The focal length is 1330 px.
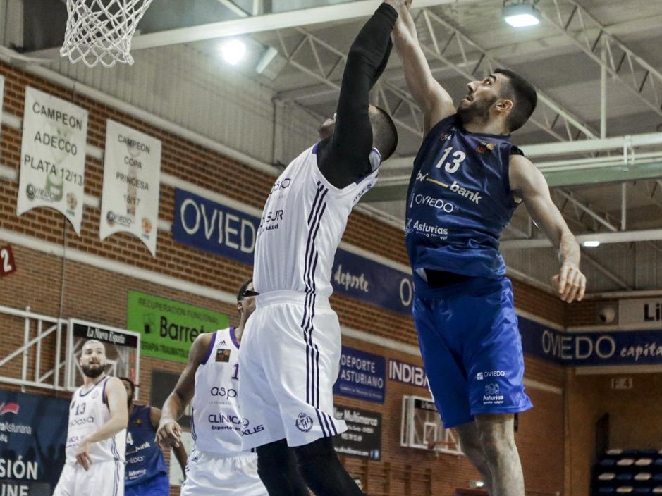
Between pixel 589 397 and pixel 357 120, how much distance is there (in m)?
32.9

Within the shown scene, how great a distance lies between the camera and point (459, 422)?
5690mm

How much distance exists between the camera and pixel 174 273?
73.1 feet

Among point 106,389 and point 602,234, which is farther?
point 602,234

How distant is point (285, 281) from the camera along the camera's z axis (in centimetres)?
544

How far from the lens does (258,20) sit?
1792 cm

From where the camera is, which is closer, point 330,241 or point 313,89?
point 330,241

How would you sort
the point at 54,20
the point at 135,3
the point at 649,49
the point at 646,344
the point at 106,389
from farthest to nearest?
the point at 646,344, the point at 649,49, the point at 54,20, the point at 135,3, the point at 106,389

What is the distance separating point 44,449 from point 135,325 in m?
2.89

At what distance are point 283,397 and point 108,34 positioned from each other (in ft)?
29.8

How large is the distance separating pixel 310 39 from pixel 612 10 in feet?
16.6

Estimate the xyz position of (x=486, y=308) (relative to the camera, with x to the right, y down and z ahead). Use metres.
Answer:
(0.63, 0.25, 5.46)

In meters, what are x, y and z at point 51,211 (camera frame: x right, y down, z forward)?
(-4.24, -0.57, 20.00)

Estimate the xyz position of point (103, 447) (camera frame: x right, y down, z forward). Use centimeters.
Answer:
(-167, 146, 963)

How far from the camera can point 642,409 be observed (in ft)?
122

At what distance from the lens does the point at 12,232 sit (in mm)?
19348

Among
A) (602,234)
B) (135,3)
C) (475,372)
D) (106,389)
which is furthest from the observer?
(602,234)

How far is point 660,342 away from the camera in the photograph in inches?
1397

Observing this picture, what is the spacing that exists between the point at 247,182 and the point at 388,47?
18.9 m

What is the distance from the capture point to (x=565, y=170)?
23.6 m

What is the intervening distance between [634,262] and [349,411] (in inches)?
488

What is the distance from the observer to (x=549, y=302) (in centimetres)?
3624

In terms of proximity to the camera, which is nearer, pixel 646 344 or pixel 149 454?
pixel 149 454
